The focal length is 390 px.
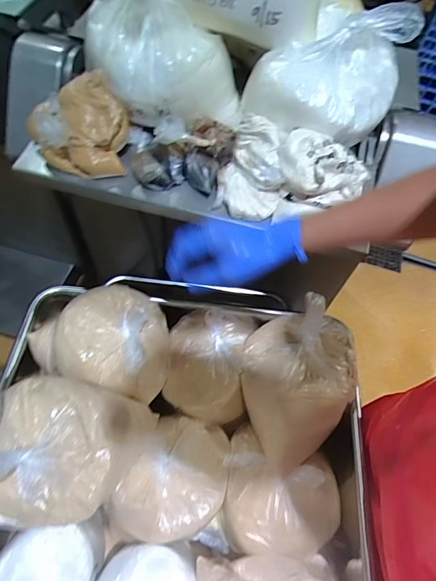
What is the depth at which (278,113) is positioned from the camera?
0.600 meters

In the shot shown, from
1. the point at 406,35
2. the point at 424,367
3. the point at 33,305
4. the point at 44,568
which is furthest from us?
the point at 424,367

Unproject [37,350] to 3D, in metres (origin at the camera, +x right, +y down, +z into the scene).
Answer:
(-0.354, 0.118, 0.756)

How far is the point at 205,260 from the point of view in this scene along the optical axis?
47.2cm

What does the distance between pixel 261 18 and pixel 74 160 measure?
0.376 metres

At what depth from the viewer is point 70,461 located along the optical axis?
21.90 inches

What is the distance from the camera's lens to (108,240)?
4.379 ft

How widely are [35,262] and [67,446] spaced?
3.741 feet

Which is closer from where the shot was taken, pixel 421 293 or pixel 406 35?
pixel 406 35

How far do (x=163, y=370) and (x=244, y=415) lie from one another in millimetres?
197

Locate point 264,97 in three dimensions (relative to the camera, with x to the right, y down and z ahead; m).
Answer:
(0.073, -0.302, 0.603)

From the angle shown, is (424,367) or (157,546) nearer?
(157,546)

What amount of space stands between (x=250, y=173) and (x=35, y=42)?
1.766ft

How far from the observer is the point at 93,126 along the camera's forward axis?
2.040 feet

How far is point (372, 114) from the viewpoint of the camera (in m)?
0.635

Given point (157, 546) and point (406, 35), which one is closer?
point (406, 35)

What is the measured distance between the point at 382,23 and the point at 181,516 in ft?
2.850

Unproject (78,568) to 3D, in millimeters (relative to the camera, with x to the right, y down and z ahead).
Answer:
(-242, 484, 672)

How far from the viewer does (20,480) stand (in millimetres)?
543

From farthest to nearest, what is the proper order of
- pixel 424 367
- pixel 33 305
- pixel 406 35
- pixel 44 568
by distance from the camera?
pixel 424 367
pixel 33 305
pixel 44 568
pixel 406 35

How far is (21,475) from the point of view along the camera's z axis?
1.780 ft

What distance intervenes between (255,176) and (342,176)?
0.133m

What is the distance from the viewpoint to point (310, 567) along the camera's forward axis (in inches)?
27.86
